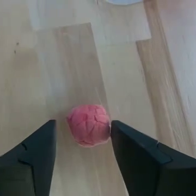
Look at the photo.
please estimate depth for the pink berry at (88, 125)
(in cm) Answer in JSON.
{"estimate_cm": 11.3}
